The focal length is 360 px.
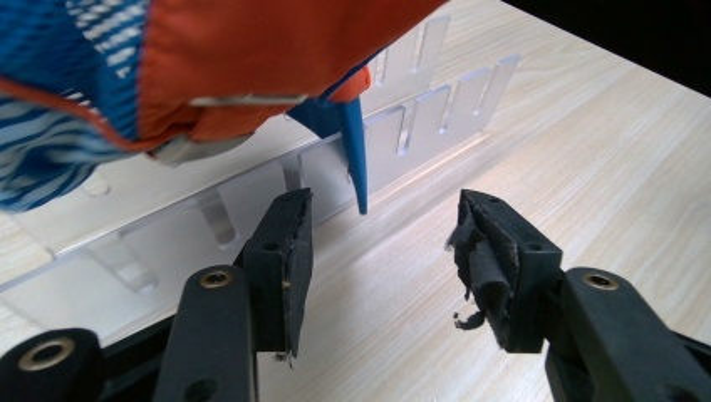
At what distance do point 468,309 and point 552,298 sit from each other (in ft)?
0.433

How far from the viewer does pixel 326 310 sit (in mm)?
188

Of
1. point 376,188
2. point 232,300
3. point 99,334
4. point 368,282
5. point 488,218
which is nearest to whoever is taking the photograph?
point 232,300

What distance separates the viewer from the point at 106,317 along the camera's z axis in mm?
153

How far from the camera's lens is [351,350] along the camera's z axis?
0.578 feet

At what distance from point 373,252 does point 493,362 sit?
0.276 ft

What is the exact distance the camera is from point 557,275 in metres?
0.075

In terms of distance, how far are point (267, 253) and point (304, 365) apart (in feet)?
0.382

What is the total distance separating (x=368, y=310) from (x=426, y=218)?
74 mm

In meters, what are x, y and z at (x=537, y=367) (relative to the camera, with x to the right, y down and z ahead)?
(0.092, 0.084, 0.180)

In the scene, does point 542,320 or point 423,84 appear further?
point 423,84

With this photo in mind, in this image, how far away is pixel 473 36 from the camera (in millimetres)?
409

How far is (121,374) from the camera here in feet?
0.204

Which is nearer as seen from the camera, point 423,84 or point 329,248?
point 329,248

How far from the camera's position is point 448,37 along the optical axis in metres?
0.399

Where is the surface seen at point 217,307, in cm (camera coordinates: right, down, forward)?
(-2.4, 1.9, 6.3)

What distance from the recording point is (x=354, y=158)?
17.4cm
